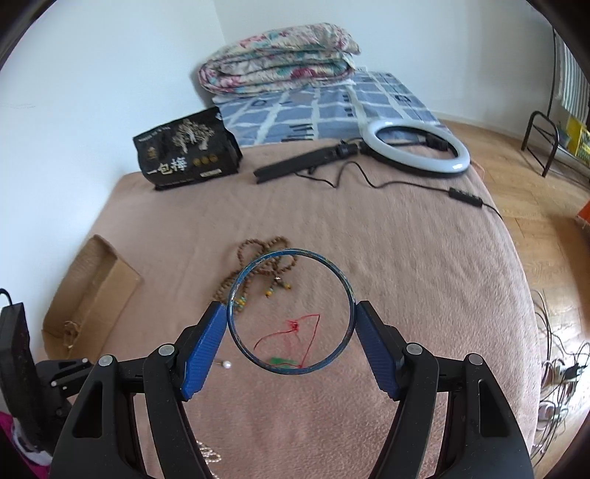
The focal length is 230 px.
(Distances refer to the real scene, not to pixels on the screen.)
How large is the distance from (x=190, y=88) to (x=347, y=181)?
0.982m

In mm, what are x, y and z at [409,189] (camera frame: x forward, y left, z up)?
(340, -203, 95)

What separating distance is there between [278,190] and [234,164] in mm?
126

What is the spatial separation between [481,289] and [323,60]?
101.0cm

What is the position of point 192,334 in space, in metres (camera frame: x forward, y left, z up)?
(0.085, 0.042, -0.038)

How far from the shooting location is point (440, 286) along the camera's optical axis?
9.11 inches

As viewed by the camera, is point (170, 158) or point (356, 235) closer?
point (356, 235)

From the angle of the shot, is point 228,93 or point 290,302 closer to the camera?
point 290,302

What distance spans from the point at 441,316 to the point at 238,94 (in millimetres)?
1136

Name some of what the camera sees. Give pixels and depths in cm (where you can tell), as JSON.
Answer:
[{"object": "folded quilt", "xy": [277, 62], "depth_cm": 76.6}, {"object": "dark blue bangle", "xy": [236, 294]}]

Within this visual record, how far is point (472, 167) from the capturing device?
35.7 centimetres

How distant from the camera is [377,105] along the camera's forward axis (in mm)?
629

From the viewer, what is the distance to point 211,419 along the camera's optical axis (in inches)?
7.27

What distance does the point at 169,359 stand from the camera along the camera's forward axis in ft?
0.219

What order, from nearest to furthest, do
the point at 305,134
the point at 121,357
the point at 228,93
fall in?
the point at 121,357, the point at 305,134, the point at 228,93

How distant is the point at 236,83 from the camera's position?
0.843m

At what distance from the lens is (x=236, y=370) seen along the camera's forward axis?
0.720 ft

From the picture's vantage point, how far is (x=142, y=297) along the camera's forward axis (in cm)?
30.1
